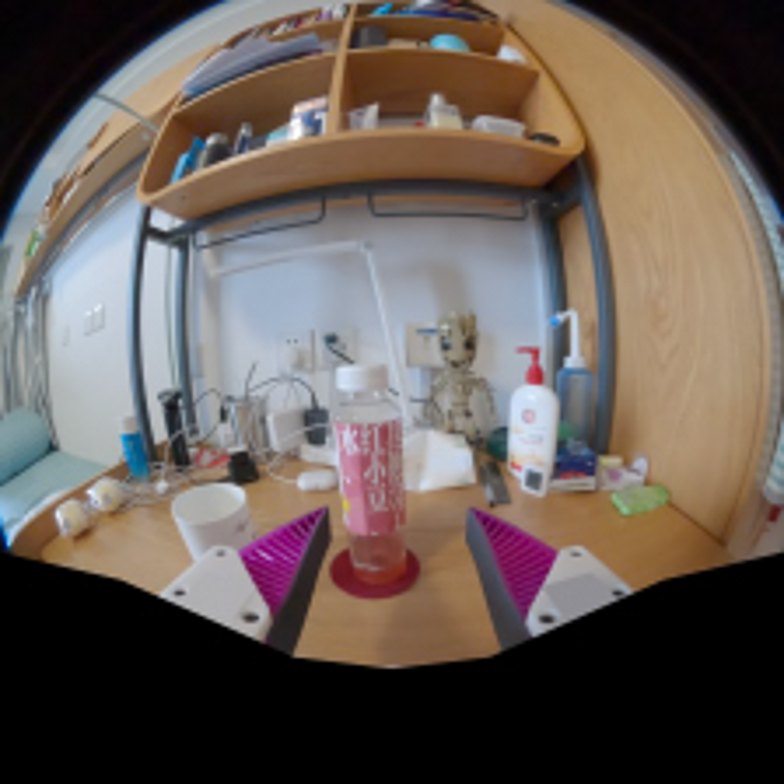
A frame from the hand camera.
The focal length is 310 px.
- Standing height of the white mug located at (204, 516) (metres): 0.09
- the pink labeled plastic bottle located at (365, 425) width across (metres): 0.05
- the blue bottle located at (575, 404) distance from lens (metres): 0.51
